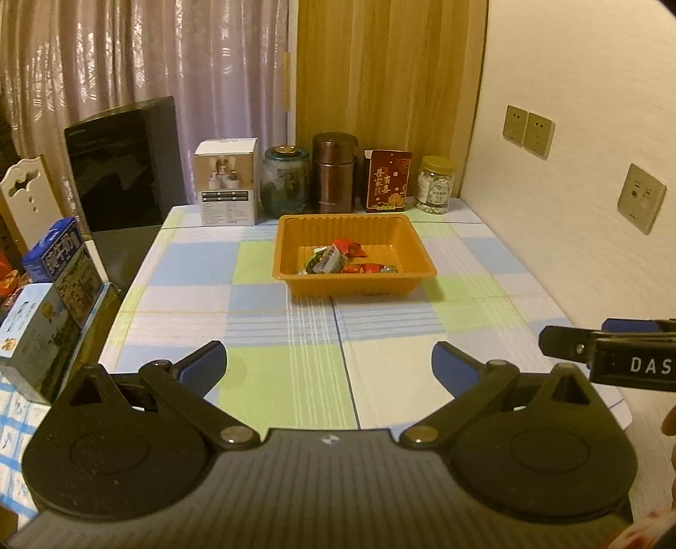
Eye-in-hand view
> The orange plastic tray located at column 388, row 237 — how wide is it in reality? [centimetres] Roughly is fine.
27
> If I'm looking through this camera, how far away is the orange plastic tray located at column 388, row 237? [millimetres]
681
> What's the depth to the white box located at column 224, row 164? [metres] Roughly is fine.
0.64
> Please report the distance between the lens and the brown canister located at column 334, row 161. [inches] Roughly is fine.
28
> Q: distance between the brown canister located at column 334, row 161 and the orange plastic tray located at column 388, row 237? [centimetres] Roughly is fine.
22
